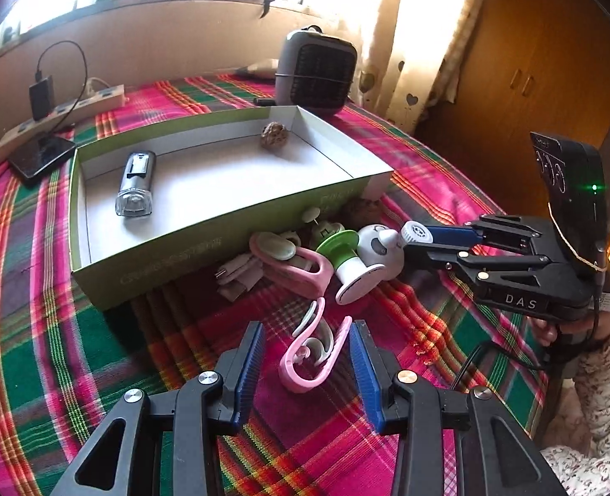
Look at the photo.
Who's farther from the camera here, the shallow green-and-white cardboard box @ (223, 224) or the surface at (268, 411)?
The shallow green-and-white cardboard box @ (223, 224) sits farther back.
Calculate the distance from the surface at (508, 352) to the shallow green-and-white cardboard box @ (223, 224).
Roughly 22.7 cm.
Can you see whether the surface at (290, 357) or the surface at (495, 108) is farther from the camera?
My answer is the surface at (495, 108).
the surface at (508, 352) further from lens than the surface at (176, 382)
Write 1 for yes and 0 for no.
1
